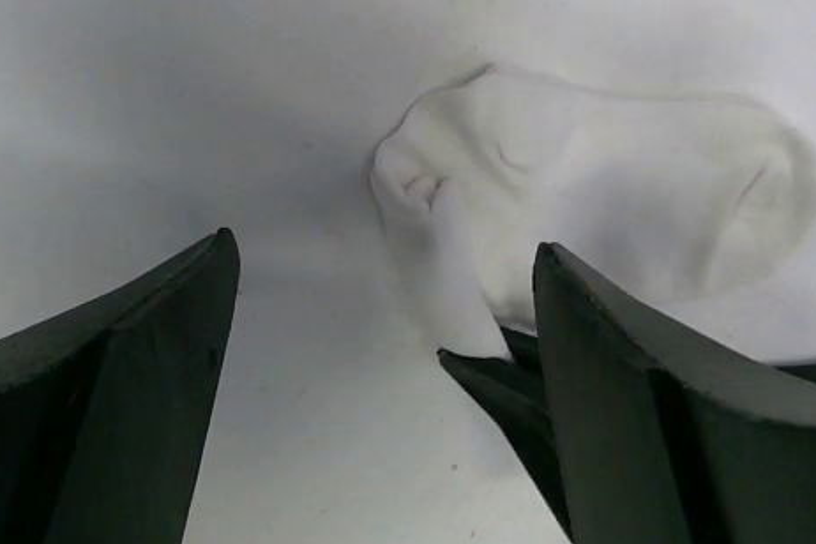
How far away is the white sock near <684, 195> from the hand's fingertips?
About 19.2 centimetres
